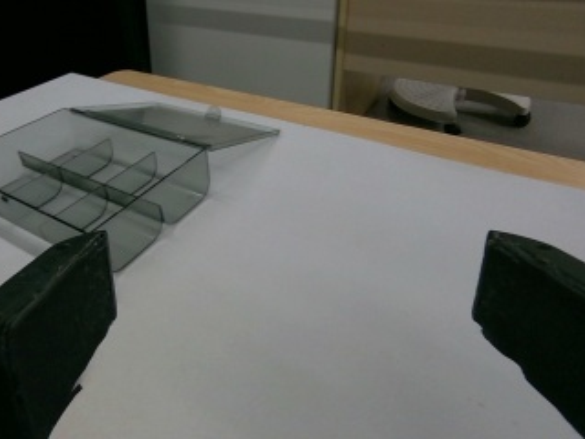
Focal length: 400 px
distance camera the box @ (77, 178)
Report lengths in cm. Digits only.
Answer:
32.1
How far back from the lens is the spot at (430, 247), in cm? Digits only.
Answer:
29.3
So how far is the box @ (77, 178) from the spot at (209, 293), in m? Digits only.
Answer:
0.167
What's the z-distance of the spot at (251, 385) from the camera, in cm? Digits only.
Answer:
20.6
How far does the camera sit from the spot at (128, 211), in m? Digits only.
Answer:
0.255
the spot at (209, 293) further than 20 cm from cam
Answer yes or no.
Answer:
Yes
